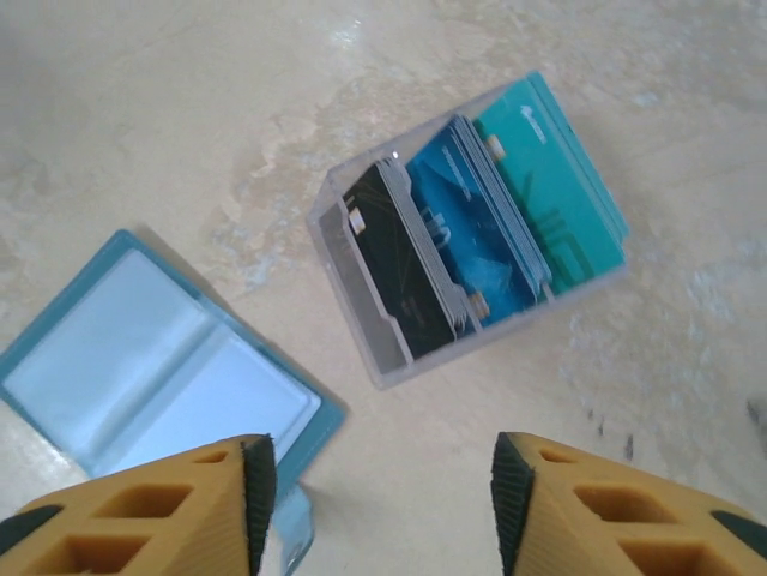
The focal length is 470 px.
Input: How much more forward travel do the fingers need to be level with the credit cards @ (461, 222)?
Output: 13.8 cm
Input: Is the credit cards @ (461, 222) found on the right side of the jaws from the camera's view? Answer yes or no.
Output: yes
